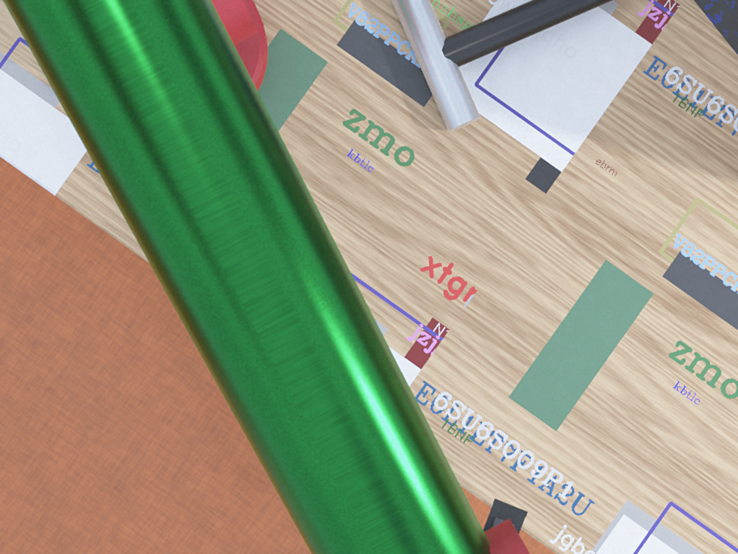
**What's the distance to the point at (580, 405) from the camera position?**
3.6 feet

**Is the separation between the point at (198, 375) and the camera under 4 feet? Reply YES or NO.**
NO

**Work out how far the point at (158, 289) is from the camera's viewpoint.**
6.4 feet

**Guess how far the point at (103, 384) is from the lens.**
6.4 feet

